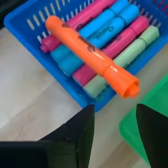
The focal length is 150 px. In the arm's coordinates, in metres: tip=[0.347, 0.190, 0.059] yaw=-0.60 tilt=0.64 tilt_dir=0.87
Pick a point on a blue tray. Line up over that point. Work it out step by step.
Blue tray: pixel (27, 19)
Going straight down, the gripper lands at: (108, 118)
Gap right in the image ≈ -0.081 m
Gap up in the image ≈ 0.089 m
Image right, in the arm's axes = (cos(yaw), sin(yaw)) = (cos(-0.60), sin(-0.60)) = (0.825, -0.565)
Image up, in the arm's axes = (-sin(yaw), cos(yaw)) = (0.565, 0.825)
Move = gap right × image right + gap up × image up = -0.081 × (0.825, -0.565) + 0.089 × (0.565, 0.825) = (-0.017, 0.119) m
Target = tip + move = (0.347, 0.190) + (-0.017, 0.119) = (0.330, 0.309) m
Distance to move = √((-0.017)² + 0.119²) = 0.120 m
Lined up already (within 0.02 m)? 0.120 ≥ 0.02, so no
